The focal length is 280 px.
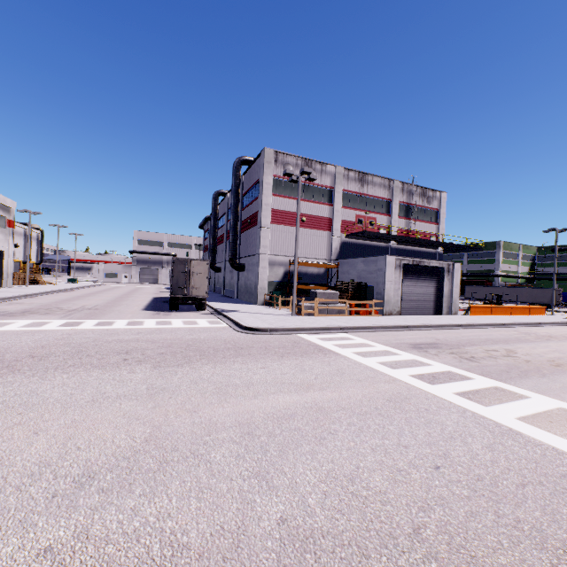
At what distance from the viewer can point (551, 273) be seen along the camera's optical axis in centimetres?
7000

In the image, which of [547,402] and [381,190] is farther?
[381,190]

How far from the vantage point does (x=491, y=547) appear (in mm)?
2928

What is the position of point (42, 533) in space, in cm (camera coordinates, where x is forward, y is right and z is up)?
(283, -240, -250)

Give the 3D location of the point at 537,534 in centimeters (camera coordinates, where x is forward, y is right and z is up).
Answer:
(311, 278, -275)

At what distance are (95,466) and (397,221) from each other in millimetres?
35115

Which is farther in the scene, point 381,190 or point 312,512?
point 381,190

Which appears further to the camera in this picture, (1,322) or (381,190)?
(381,190)

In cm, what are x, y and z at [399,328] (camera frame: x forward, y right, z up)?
(1762, 719, -278)

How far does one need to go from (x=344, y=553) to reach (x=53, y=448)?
4237mm

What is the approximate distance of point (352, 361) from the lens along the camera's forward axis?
387 inches

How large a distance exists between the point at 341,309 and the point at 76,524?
1962 centimetres

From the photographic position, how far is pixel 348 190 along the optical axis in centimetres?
3095

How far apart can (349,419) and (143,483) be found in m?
3.64

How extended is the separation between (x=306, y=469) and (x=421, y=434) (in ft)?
7.97

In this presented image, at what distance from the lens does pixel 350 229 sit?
2986 centimetres

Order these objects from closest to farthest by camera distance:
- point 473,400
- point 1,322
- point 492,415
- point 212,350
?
point 492,415, point 473,400, point 212,350, point 1,322

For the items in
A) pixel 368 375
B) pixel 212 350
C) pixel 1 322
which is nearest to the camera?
pixel 368 375

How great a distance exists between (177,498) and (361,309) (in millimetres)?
19905

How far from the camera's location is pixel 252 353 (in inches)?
398

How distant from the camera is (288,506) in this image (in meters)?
3.33

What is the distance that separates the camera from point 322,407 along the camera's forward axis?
6.00 meters

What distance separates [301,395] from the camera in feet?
21.7
